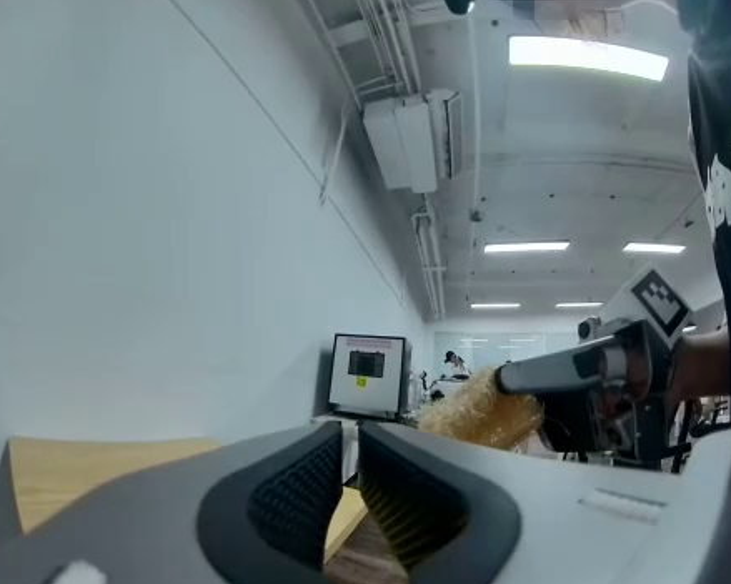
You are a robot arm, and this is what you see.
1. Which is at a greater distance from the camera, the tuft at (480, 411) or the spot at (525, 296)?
the spot at (525, 296)
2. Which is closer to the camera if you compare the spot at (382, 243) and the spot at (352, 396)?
the spot at (352, 396)
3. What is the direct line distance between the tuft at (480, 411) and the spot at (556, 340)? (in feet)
approx. 23.9 ft
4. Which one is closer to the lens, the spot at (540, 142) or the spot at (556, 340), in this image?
the spot at (540, 142)
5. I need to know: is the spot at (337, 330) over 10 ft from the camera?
no
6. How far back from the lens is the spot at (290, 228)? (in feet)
approx. 4.1 ft
